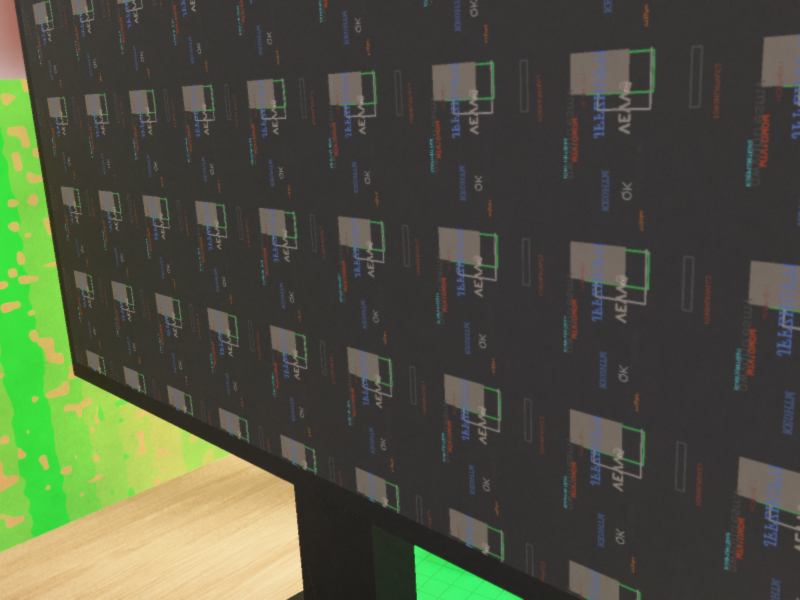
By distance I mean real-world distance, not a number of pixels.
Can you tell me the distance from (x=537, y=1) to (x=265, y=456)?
24.4 cm

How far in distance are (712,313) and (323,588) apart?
0.25m

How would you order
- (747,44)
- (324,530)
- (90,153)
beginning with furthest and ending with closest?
(90,153), (324,530), (747,44)

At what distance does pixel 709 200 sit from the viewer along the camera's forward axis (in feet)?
0.65

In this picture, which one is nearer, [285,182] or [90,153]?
[285,182]

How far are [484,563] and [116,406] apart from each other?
0.51m

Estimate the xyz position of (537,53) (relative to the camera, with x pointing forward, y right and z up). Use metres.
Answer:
(0.226, 0.039, 0.069)

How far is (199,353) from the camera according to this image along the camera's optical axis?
0.40m

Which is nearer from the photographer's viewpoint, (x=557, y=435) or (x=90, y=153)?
(x=557, y=435)

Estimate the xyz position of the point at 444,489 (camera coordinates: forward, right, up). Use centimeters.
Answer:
(29.3, 1.6, -6.9)

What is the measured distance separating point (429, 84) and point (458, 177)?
31 mm

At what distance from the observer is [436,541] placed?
303 millimetres

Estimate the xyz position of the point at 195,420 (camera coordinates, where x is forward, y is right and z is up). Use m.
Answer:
(0.423, -0.108, -0.063)

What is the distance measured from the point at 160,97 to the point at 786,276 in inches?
11.49

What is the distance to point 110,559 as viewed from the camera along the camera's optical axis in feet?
1.89

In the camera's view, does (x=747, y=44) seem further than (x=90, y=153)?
No

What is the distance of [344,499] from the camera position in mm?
340

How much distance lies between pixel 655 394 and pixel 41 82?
0.41 metres

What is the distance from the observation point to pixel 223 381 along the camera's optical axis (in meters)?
0.39

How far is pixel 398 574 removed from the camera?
1.193 feet

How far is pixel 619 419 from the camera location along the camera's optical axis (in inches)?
9.12

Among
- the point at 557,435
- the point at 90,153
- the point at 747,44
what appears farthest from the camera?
the point at 90,153

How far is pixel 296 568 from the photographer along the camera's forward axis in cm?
55.2
